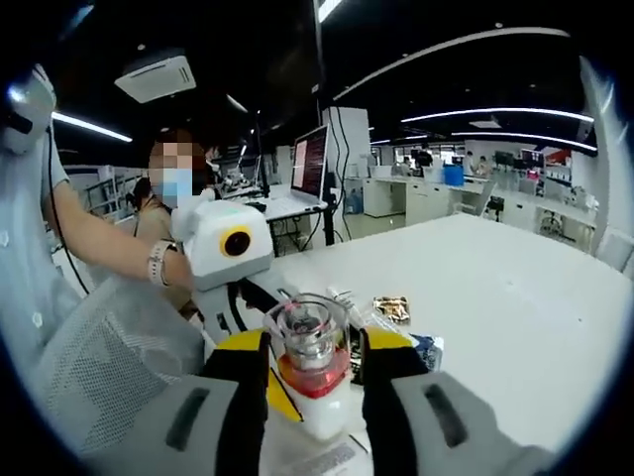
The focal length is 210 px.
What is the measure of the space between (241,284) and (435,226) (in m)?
0.780

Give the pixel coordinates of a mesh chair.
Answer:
(99, 367)

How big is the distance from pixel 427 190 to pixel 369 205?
1.379m

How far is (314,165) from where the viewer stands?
2.094 feet

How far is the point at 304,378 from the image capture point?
100 millimetres

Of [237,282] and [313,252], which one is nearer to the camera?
[237,282]

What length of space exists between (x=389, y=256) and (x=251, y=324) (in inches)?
15.31

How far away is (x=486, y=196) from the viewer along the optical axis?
1466 mm

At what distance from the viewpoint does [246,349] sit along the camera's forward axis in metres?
0.083

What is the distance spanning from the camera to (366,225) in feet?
10.963

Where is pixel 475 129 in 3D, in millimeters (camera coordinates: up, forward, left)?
(2992, 3898, -4405)

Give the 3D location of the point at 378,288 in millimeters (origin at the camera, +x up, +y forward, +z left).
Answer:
(-102, 402, -129)

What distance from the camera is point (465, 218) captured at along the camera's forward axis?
0.801 meters

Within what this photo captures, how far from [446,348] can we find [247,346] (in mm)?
276

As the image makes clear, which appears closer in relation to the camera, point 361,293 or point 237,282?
point 237,282

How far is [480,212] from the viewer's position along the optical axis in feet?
4.887

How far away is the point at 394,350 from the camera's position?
8.8cm
